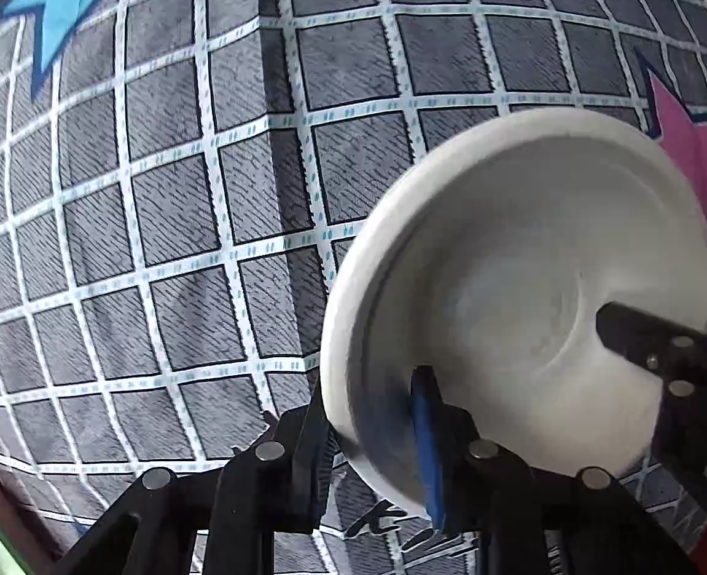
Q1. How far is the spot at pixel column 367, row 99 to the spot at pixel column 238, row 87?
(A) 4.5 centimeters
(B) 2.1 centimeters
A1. A

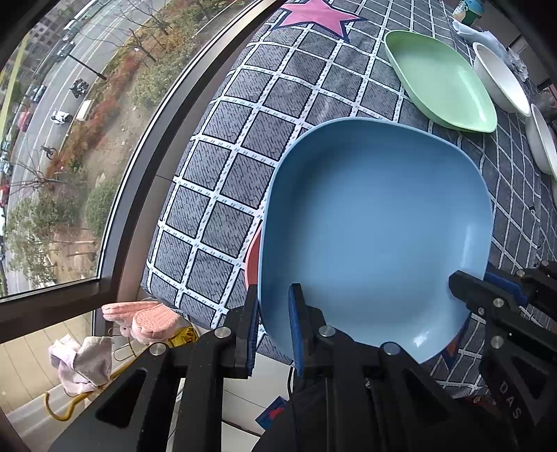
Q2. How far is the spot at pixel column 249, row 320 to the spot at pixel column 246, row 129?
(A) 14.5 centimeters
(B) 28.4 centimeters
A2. A

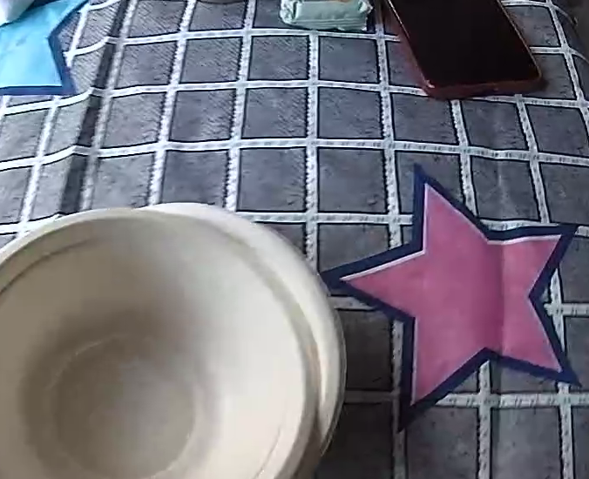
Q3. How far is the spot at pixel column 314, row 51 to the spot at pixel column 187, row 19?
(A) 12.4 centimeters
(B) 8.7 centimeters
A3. B

